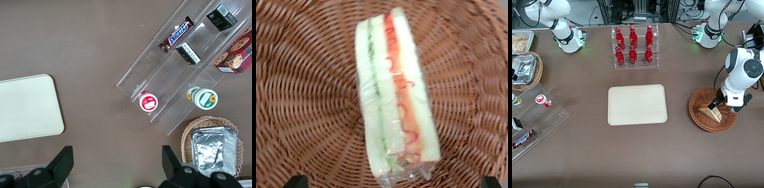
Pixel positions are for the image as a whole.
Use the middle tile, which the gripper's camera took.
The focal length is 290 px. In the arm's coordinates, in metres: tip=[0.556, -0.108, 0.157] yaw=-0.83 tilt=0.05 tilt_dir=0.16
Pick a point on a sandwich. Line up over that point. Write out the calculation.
Sandwich: pixel (395, 101)
Spot straight below the gripper: (398, 162)
Error right in the image ≈ -0.002 m
Error up in the image ≈ 0.036 m
Image right, in the arm's axes = (cos(yaw), sin(yaw)) = (cos(-0.83), sin(-0.83)) = (0.675, -0.738)
Image up, in the arm's axes = (-sin(yaw), cos(yaw)) = (0.738, 0.675)
Move = error right × image right + error up × image up = -0.002 × (0.675, -0.738) + 0.036 × (0.738, 0.675) = (0.025, 0.026) m
New position = tip + move = (0.556, -0.108) + (0.025, 0.026) = (0.581, -0.082) m
Distance to move = √(0.025² + 0.026²) = 0.036 m
Lined up before the move (within 0.02 m)? 0.036 ≥ 0.02, so no
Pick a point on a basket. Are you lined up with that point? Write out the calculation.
Basket: pixel (267, 129)
Spot straight below the gripper: (398, 162)
Error right in the image ≈ -0.141 m
Error up in the image ≈ -0.007 m (measured parallel to the ground, though from here the point appears above the landing spot)
Image right, in the arm's axes = (cos(yaw), sin(yaw)) = (cos(-0.83), sin(-0.83)) = (0.675, -0.738)
Image up, in the arm's axes = (-sin(yaw), cos(yaw)) = (0.738, 0.675)
Move = error right × image right + error up × image up = -0.141 × (0.675, -0.738) + (-0.007) × (0.738, 0.675) = (-0.100, 0.099) m
New position = tip + move = (0.556, -0.108) + (-0.100, 0.099) = (0.456, -0.009) m
Distance to move = √((-0.100)² + 0.099²) = 0.141 m
Lined up (within 0.02 m)? 0.141 ≥ 0.02, so no
